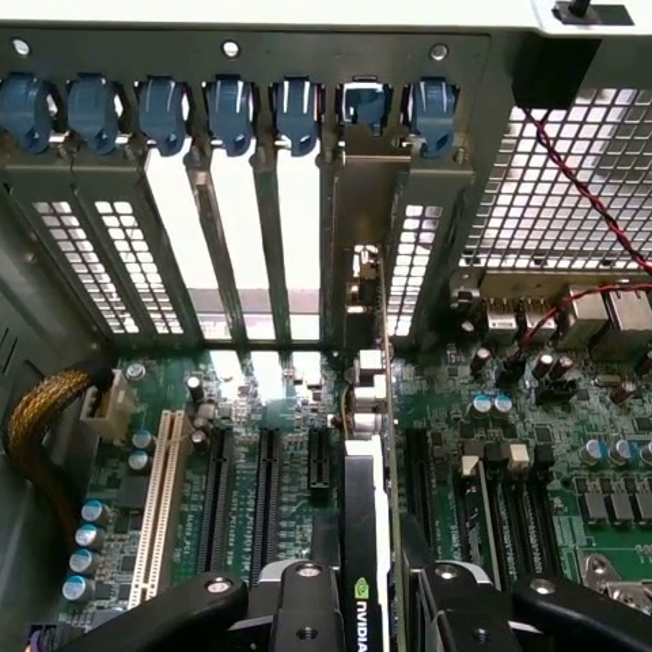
Q1. With the blue clips as the goal, is the required motion of the gpu to the left or to the right in the image?
A1. left

Q2. is the blue clips down or up from the gpu in the frame
A2. up

Q3. With the gripper camera view in mind, would one of the blue clips be wider than 3.2 cm? Write 1 for yes and 0 for no.
A3. 0

